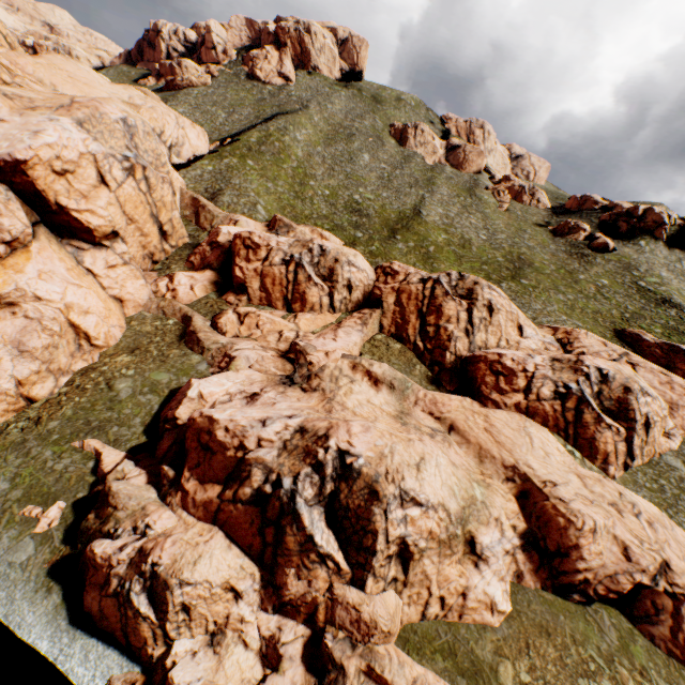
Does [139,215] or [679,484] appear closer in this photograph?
[679,484]

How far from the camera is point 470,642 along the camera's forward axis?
18.2 m

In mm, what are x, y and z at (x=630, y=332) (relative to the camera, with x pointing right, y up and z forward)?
(37477, 1321, 44500)

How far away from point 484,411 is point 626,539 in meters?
11.6

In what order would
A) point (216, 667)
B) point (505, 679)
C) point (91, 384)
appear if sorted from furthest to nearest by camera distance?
1. point (91, 384)
2. point (505, 679)
3. point (216, 667)

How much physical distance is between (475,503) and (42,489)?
26.6 meters

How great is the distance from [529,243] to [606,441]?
46.4 metres

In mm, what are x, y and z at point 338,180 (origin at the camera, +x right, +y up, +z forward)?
(-755, 32667, 69000)

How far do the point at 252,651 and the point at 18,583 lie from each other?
12631 millimetres

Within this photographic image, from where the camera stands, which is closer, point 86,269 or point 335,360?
point 335,360

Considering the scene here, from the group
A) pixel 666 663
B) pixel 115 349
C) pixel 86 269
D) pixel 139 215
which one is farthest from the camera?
pixel 139 215

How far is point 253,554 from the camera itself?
18.0 m

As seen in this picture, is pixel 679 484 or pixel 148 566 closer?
pixel 148 566

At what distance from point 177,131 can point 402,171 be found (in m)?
45.0

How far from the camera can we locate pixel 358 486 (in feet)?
60.1

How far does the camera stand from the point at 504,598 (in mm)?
19609

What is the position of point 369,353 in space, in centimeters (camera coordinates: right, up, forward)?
(284, -117, 3569)

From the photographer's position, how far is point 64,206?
100 feet

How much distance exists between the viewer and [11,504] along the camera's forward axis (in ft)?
66.6

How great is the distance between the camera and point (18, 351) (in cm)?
2552

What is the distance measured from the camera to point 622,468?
94.3 ft

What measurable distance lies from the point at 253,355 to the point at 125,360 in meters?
11.1

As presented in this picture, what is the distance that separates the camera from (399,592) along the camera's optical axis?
1800cm
